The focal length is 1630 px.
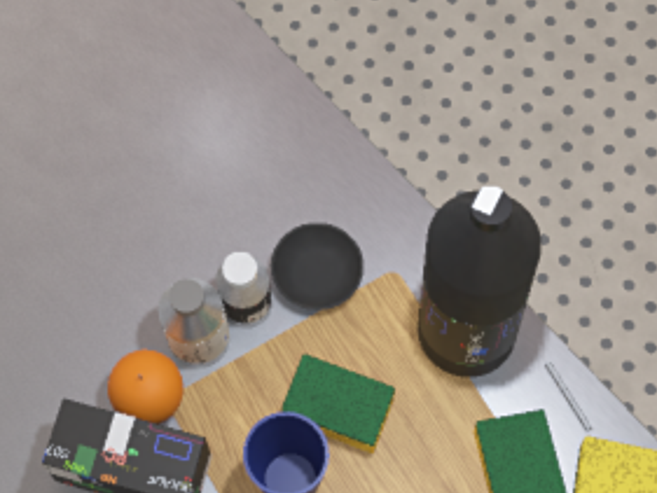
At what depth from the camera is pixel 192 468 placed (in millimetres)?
1413

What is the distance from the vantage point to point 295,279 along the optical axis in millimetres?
1543

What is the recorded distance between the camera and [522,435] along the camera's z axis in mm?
1460

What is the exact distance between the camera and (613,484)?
1.447 meters

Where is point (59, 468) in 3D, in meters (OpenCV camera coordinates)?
(-0.232, 0.193, 1.414)

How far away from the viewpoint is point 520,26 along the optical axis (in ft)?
7.669

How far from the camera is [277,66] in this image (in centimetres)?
162.6

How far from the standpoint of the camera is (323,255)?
1.550 meters

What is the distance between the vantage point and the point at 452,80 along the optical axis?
2.311 metres

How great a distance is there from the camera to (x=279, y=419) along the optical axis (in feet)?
4.615
